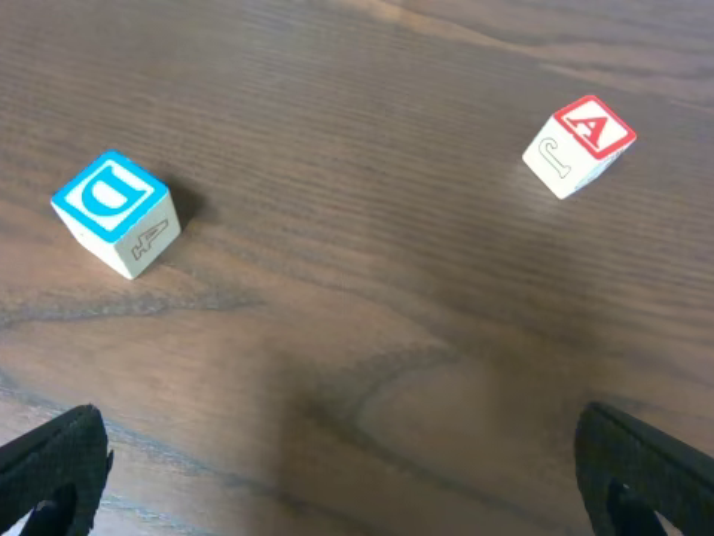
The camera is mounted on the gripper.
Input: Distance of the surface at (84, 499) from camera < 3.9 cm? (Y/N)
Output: N
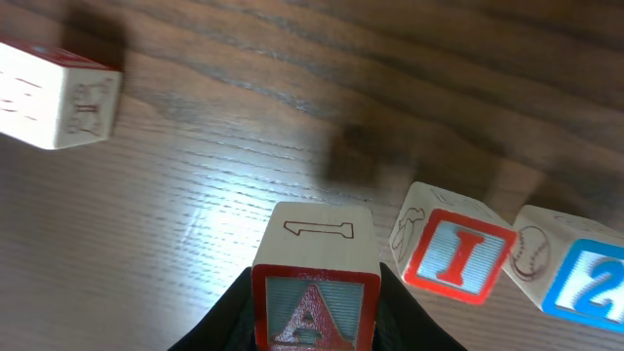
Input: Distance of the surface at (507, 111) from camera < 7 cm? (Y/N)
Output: N
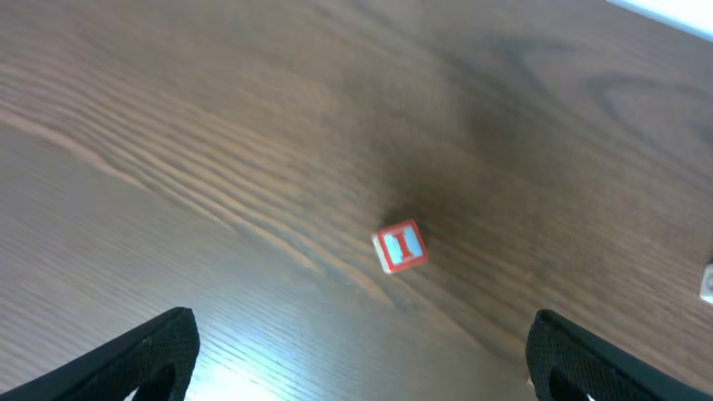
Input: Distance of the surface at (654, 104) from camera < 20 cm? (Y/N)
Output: N
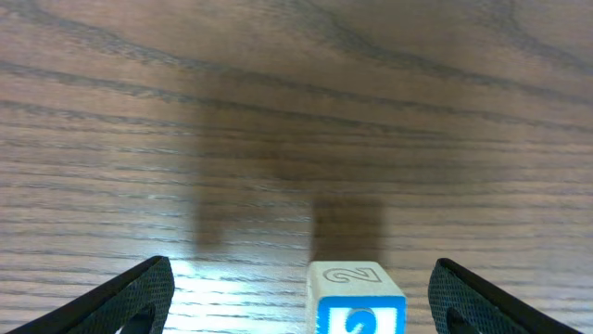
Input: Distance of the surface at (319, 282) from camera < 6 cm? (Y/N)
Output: N
